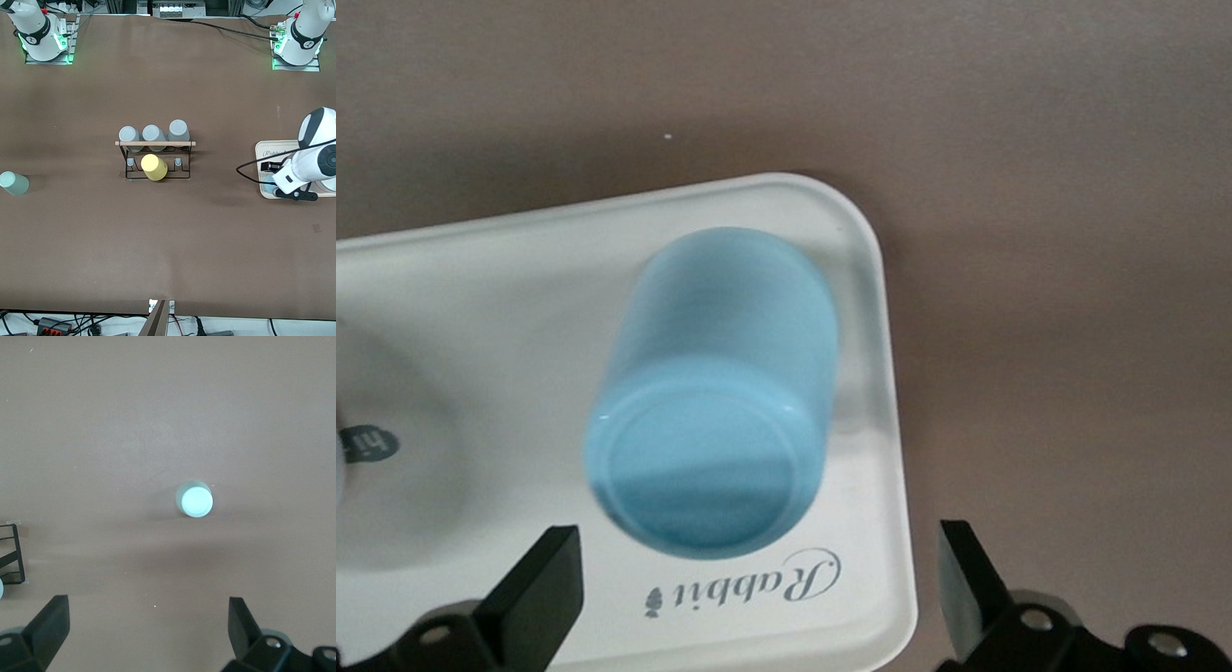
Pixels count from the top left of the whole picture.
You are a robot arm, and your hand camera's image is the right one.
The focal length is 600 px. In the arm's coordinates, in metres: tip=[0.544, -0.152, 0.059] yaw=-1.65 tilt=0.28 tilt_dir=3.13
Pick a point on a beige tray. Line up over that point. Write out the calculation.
Beige tray: pixel (487, 284)
Where the gripper would land: (769, 406)
Error right in the picture ≈ -0.096 m
Error up in the picture ≈ 0.052 m
Picture right, in the arm's axes = (cos(yaw), sin(yaw)) = (cos(-1.65), sin(-1.65)) = (-0.079, -0.997)
Picture up, in the arm's axes = (-sin(yaw), cos(yaw)) = (0.997, -0.079)
Move = error right × picture right + error up × picture up = -0.096 × (-0.079, -0.997) + 0.052 × (0.997, -0.079) = (0.059, 0.092) m
New position = tip + move = (0.544, -0.152) + (0.059, 0.092) = (0.603, -0.060) m
Distance to move = √(0.059² + 0.092²) = 0.109 m
Lined up before moving (within 0.02 m)? 0.109 ≥ 0.02, so no
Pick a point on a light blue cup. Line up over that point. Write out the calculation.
Light blue cup: pixel (715, 395)
Where the gripper would land: (769, 406)
Error right in the picture ≈ -0.007 m
Error up in the picture ≈ 0.054 m
Picture right, in the arm's axes = (cos(yaw), sin(yaw)) = (cos(-1.65), sin(-1.65)) = (-0.079, -0.997)
Picture up, in the arm's axes = (-sin(yaw), cos(yaw)) = (0.997, -0.079)
Move = error right × picture right + error up × picture up = -0.007 × (-0.079, -0.997) + 0.054 × (0.997, -0.079) = (0.054, 0.003) m
New position = tip + move = (0.544, -0.152) + (0.054, 0.003) = (0.598, -0.149) m
Distance to move = √(0.054² + 0.003²) = 0.054 m
Lined up before moving (within 0.02 m)? 0.054 ≥ 0.02, so no
